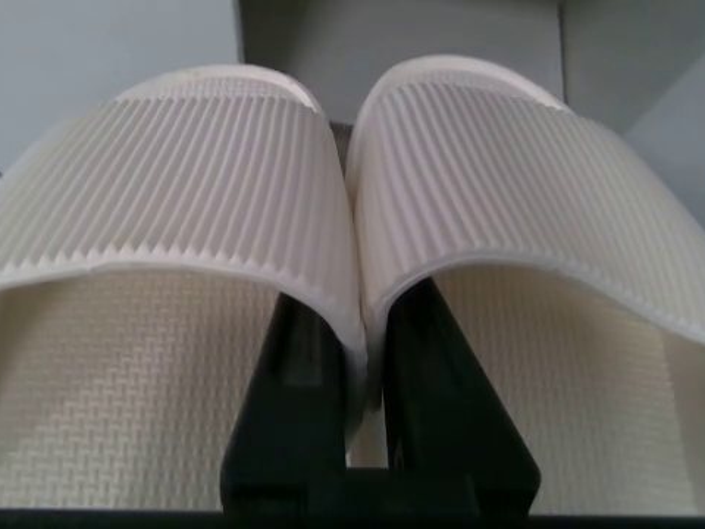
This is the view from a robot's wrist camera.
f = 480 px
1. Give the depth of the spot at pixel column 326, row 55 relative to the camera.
~48.7 cm
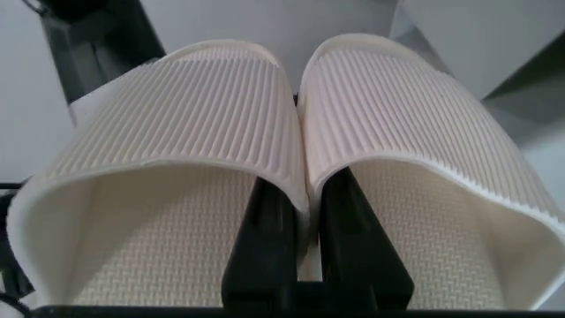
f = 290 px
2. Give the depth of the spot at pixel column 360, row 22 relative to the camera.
~84.1 cm
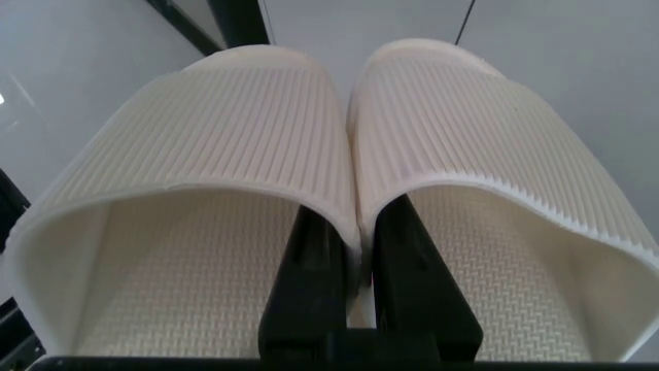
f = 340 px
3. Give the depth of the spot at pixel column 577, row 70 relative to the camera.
~44.6 cm
